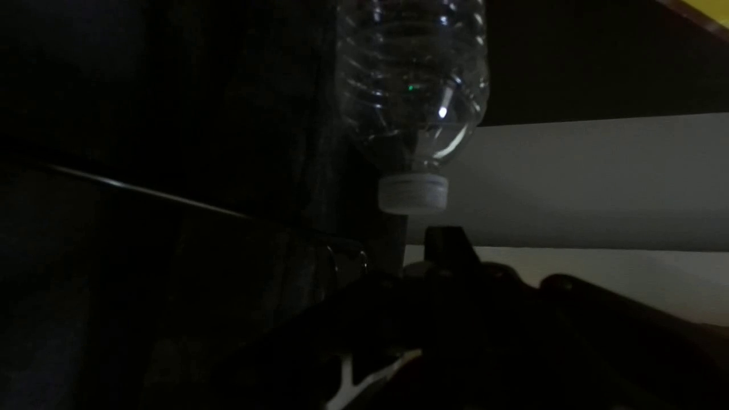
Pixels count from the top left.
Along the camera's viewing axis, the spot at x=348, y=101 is 16.7 cm out.
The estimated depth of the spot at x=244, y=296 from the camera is 20.9 cm.
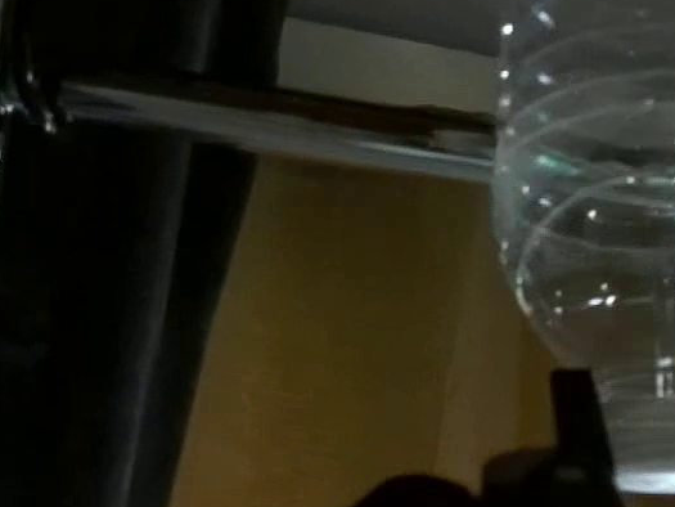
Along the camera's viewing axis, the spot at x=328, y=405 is 91.5 cm out.
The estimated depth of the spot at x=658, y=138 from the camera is 14.5 cm.
